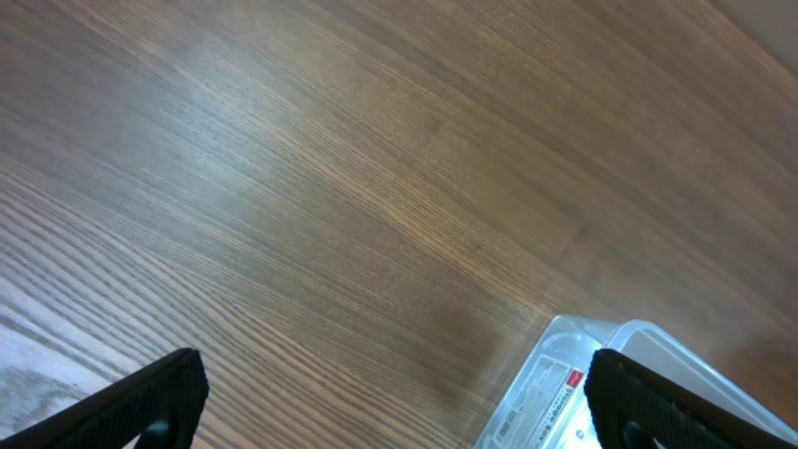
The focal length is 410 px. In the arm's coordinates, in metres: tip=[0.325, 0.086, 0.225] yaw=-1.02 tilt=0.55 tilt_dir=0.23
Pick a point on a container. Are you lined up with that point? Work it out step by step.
Container: pixel (541, 418)
Where the gripper would land: (341, 284)
Gap right in the image ≈ 0.131 m
Gap up in the image ≈ -0.084 m
Image right, in the arm's axes = (cos(yaw), sin(yaw)) = (cos(-1.02), sin(-1.02)) = (0.523, -0.852)
Image up, in the arm's axes = (-sin(yaw), cos(yaw)) = (0.852, 0.523)
Move = gap right × image right + gap up × image up = 0.131 × (0.523, -0.852) + (-0.084) × (0.852, 0.523) = (-0.003, -0.156) m
Goal = tip + move = (0.325, 0.086) + (-0.003, -0.156) = (0.322, -0.070) m
Distance to move = √((-0.003)² + (-0.156)²) = 0.156 m
Lined up (within 0.02 m)? 0.156 ≥ 0.02, so no
